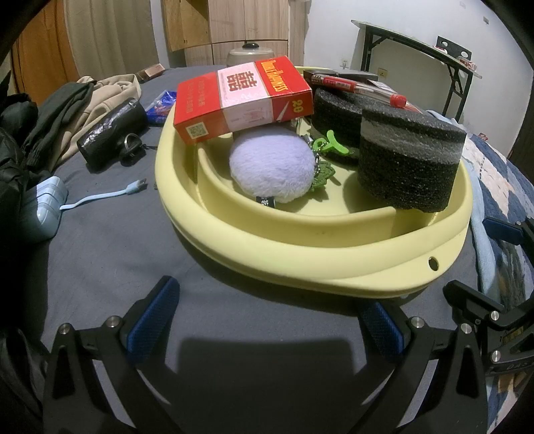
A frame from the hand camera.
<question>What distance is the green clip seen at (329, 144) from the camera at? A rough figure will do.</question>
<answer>Approximately 13 centimetres</answer>
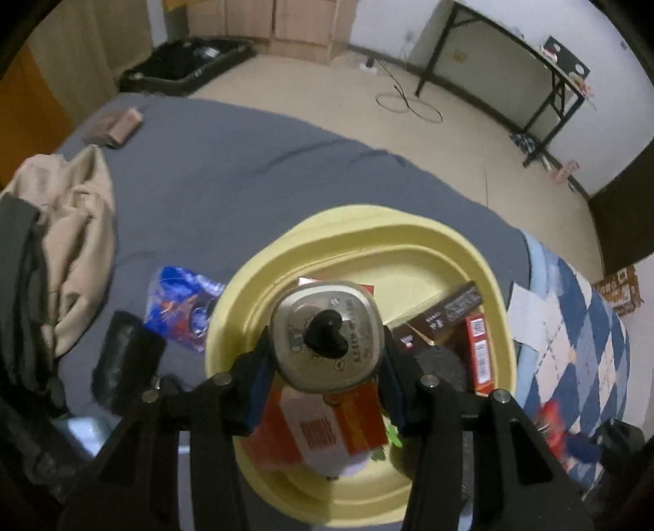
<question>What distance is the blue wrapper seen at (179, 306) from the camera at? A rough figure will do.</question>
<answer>Approximately 17 centimetres</answer>
